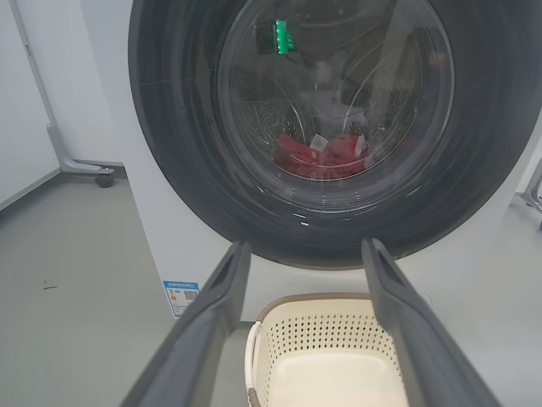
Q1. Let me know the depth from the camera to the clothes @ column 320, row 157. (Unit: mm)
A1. About 493 mm.

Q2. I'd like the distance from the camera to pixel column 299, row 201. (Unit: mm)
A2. About 437 mm.

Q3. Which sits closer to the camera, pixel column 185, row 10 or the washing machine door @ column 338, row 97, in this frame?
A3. Pixel column 185, row 10.

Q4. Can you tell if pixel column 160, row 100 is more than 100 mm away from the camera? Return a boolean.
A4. True

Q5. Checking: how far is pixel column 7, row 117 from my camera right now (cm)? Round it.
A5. About 93 cm.

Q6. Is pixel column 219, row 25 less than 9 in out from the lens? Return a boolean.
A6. False

